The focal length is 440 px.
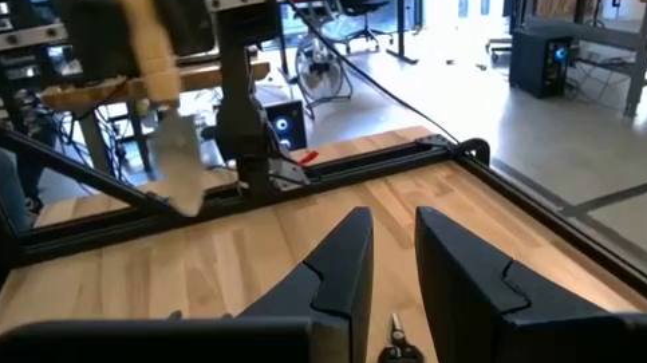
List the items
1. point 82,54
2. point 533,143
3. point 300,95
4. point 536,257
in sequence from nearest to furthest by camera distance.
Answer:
point 82,54 → point 536,257 → point 533,143 → point 300,95

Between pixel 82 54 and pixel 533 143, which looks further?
pixel 533 143

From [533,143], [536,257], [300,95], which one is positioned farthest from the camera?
[300,95]

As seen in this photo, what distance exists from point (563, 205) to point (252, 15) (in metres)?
2.136

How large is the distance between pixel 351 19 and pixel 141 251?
14.733 ft

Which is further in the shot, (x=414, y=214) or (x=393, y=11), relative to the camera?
(x=393, y=11)

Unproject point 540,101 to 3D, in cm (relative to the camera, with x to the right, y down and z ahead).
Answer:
(172.0, -63.4, 329.2)

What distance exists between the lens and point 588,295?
491mm

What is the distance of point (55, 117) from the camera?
1.645m

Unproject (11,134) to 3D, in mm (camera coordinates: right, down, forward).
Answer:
(-395, -60, 581)

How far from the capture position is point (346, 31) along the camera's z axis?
4744 millimetres

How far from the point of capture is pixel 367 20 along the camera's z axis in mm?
4723

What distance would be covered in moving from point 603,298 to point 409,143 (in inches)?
17.70

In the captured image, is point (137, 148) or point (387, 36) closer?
point (137, 148)

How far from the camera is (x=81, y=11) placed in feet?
0.807

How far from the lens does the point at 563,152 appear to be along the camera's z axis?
2.538 m

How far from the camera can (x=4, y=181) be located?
0.644m

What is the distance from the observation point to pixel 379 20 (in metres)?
4.784

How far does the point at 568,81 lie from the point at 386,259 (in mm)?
3467

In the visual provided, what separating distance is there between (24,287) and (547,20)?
12.656 ft

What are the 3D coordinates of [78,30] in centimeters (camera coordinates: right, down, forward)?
(-13.8, -8.6, 25.2)

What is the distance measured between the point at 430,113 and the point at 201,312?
9.783 ft

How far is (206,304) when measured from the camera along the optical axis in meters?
0.553
